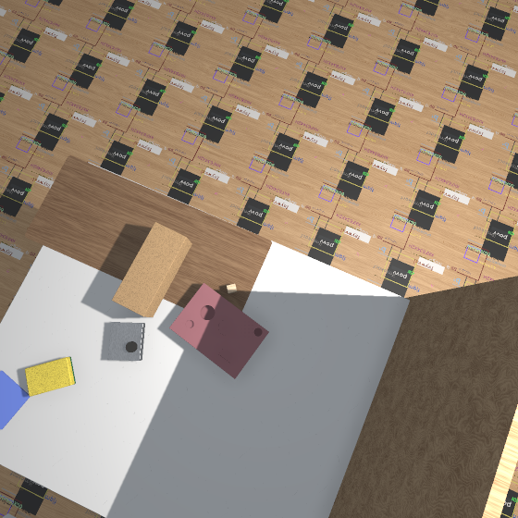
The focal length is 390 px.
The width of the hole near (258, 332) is 2.1 centimetres.
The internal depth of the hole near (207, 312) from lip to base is 1.9 centimetres.
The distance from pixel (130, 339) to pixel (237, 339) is 28.2 centimetres.
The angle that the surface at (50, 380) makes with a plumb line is 90°.
